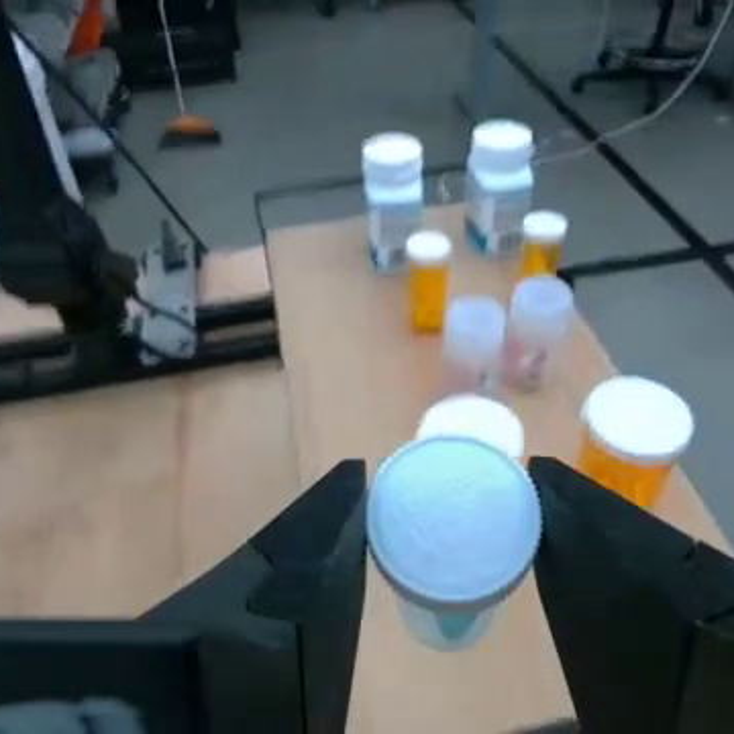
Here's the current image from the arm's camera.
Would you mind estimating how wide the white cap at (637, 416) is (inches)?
It's about 1.8 inches across.
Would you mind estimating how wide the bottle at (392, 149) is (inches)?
It's about 1.4 inches across.
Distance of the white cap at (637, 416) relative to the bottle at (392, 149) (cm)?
I'd say 24.1 centimetres.
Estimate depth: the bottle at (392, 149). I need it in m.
Roughly 0.428 metres from the viewpoint.
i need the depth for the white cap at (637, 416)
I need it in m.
Estimated at 0.282 metres.
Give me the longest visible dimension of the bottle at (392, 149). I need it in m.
About 0.090 metres, I think.
